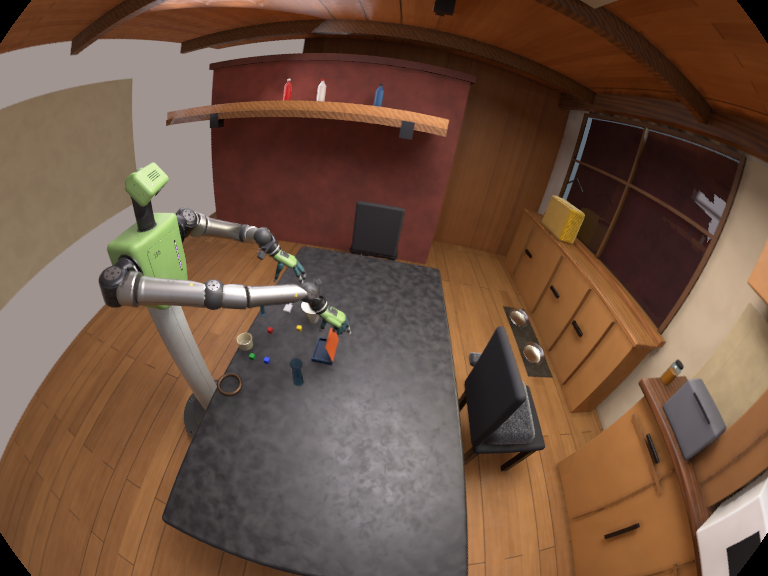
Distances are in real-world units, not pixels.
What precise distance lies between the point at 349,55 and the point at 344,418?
2988 millimetres

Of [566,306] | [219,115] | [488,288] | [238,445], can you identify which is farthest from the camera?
[488,288]

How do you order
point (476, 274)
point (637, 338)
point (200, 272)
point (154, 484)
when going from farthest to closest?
point (476, 274), point (200, 272), point (637, 338), point (154, 484)

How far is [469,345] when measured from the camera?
2376 millimetres

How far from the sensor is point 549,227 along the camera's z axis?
2701 mm

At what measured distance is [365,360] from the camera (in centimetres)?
116.8

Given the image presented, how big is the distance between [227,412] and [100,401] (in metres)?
1.652

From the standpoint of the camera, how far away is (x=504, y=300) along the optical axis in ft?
10.023

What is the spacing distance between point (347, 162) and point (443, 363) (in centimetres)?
238.5

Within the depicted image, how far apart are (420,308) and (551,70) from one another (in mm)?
2841

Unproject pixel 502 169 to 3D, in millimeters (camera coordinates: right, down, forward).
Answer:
(1633, -1633, 3298)

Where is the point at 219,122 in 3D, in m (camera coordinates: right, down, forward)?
(-1.454, -1.463, 1.811)

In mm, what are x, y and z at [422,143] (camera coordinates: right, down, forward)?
(400, -1503, 2565)

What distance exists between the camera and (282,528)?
55.9 centimetres

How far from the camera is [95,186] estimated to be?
274.2 cm

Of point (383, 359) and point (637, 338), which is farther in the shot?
point (637, 338)

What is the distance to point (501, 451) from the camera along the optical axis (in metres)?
1.150

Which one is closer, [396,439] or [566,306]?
[396,439]

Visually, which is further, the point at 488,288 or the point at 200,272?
the point at 488,288

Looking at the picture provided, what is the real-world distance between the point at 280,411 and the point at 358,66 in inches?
115.68

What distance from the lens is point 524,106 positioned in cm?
273.1

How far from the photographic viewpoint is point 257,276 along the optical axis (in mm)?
2694

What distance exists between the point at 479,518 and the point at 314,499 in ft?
3.858
